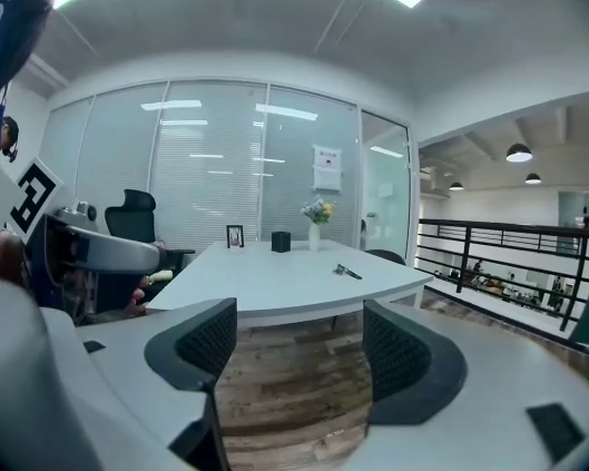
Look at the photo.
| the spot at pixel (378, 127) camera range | 1.81m |
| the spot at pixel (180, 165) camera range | 1.29m |
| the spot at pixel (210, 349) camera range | 0.07m |
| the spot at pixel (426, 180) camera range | 2.83m |
